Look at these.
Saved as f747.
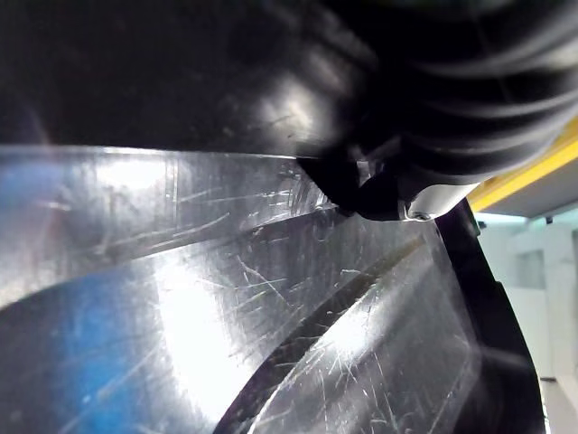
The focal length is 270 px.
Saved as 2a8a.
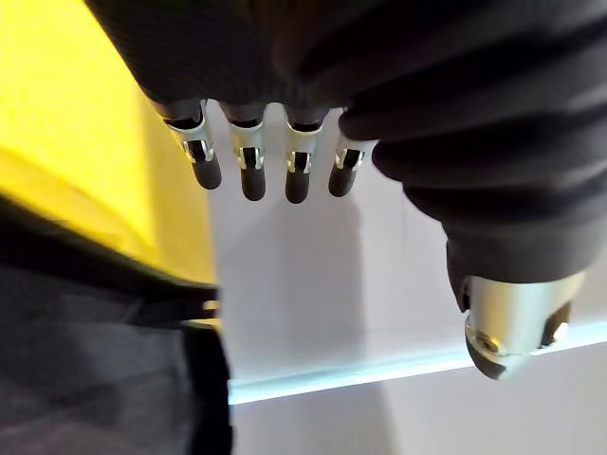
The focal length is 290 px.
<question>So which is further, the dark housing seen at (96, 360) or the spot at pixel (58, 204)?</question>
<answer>spot at pixel (58, 204)</answer>
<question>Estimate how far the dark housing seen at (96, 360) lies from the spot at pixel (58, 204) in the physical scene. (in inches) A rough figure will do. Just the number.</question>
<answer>3</answer>
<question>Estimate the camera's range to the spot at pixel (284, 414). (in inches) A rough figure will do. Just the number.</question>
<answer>24</answer>
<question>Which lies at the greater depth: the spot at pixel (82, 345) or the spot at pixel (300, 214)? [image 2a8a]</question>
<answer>spot at pixel (300, 214)</answer>
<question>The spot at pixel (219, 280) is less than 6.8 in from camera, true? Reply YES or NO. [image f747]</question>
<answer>YES.</answer>
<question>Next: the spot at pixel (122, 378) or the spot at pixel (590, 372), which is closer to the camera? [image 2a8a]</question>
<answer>spot at pixel (122, 378)</answer>
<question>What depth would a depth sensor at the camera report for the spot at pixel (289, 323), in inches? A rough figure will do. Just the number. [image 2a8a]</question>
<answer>25</answer>
